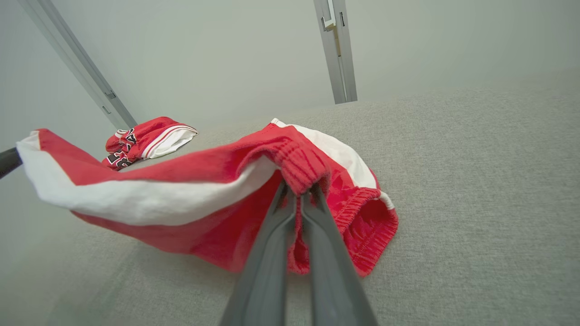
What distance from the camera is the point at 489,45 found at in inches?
21.59

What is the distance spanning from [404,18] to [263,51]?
1.334 ft

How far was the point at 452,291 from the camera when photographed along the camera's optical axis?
0.149 m

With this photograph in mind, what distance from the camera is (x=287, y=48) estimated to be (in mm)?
693

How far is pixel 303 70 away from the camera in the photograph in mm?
721

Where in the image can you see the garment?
(203, 181)

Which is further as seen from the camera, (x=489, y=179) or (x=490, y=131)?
(x=490, y=131)

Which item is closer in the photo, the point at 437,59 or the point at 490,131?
the point at 490,131

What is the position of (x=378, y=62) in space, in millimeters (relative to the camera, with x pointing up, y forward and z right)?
(292, 648, 258)

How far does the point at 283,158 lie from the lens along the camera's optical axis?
90 mm

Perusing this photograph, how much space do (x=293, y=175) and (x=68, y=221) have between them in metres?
0.537

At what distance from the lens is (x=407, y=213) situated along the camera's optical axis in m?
0.201

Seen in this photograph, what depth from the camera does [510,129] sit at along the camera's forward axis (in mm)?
243

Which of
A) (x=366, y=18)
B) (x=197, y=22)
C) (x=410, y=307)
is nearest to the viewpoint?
(x=410, y=307)

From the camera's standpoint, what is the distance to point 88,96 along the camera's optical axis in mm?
881

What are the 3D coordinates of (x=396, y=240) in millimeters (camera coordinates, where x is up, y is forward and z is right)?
(-66, 186, 89)

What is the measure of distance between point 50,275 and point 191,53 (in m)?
0.730

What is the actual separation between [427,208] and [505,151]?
11.2 cm
